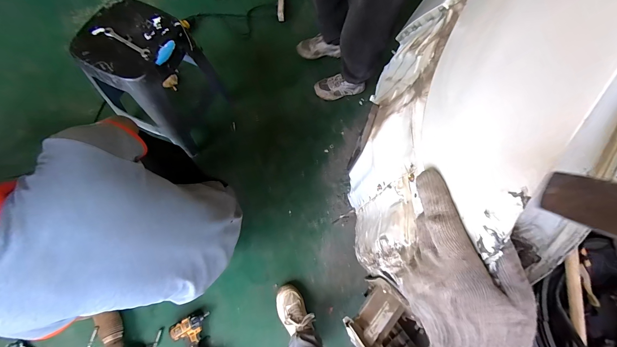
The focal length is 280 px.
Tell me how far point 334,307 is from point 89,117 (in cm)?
148.3

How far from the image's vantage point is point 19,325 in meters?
0.51

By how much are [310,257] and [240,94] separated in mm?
830

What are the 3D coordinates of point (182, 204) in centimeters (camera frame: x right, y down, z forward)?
(-28.7, 7.2, 63.9)

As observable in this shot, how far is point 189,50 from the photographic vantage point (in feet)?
3.25

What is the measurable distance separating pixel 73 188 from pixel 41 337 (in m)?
0.43

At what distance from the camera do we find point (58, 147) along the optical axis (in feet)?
1.59

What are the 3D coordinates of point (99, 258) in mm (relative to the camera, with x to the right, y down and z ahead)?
(-391, 160, 526)

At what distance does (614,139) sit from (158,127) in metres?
1.22

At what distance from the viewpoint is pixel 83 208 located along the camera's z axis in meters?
0.50

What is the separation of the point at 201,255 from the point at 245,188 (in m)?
0.57

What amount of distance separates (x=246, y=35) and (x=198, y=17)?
0.28 m

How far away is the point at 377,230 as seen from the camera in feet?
1.82

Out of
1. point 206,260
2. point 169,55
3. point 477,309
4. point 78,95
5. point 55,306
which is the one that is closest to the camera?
point 477,309

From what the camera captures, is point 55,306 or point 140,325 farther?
point 140,325

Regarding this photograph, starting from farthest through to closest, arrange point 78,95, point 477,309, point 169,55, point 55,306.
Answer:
point 78,95 > point 169,55 > point 55,306 > point 477,309

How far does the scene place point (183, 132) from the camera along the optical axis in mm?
1127

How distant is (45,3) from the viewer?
4.930 feet

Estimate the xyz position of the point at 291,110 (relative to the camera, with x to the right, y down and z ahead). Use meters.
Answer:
(-0.085, -0.310, 1.380)

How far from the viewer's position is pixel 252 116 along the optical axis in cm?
136.1

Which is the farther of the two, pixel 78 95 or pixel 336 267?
pixel 78 95

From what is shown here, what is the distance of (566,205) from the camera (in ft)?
0.43

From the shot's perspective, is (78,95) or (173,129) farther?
(78,95)
